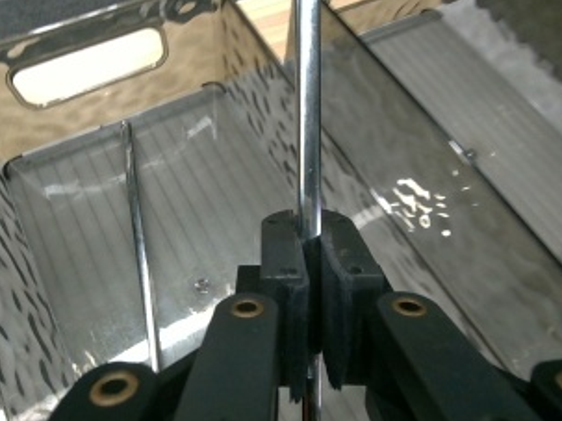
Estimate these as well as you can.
[request] Give me the depth of point <362, 347>. Round it. Don't use digits.
[reply] three inches
[request] Which is closer to where the photo was taken from, point <0, 19> or point <175, 15>?
[reply] point <175, 15>
[request] Which is more close to camera, point <93, 15> or point <32, 25>?
[reply] point <93, 15>
[request] Could you estimate how far point <28, 141> is from the camera? Round it. Don't use digits.
[reply] nine inches
[request] So how far away from us is point <377, 12> in this picture? Round it. Don't use digits.
[reply] twelve inches
[request] If I drew a straight line from point <28, 141> to point <175, 15>, how long would it be? Round it. Don't use digits.
[reply] five inches
[request] what's the real distance point <362, 347> to point <93, 15>
Round it. Don't use digits.
[reply] eight inches
